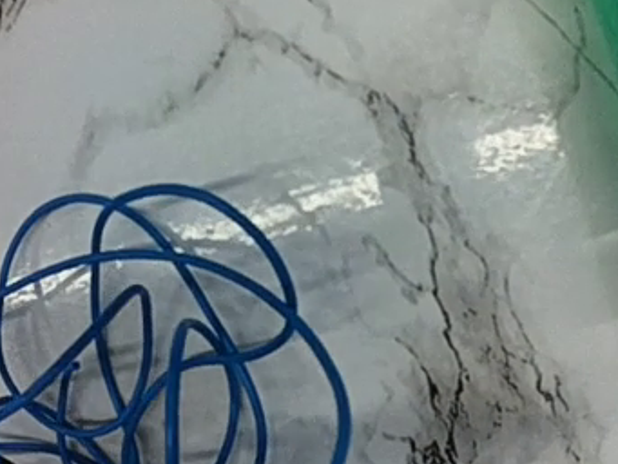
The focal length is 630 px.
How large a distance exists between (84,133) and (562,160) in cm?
9.7

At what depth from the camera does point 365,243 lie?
11.8cm

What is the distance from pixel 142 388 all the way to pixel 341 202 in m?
0.058

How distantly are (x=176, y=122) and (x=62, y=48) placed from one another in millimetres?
33

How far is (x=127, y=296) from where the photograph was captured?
0.419 feet

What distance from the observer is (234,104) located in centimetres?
12.0

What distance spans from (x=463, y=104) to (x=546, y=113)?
0.016 m

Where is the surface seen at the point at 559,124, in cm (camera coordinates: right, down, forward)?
(4.7, -2.0, 11.0)

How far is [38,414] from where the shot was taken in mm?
130

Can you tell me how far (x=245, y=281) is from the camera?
12.3 cm

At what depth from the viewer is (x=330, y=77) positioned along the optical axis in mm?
117

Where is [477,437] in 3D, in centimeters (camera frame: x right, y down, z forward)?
(3.4, 4.1, 11.7)

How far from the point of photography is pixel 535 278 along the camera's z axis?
0.369 feet

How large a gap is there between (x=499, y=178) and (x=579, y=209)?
1.7cm

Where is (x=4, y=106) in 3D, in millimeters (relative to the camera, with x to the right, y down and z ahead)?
(-70, -29, 130)

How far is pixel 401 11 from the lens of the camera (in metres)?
0.113

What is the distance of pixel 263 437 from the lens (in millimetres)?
124

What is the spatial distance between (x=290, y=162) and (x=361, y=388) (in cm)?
4.6
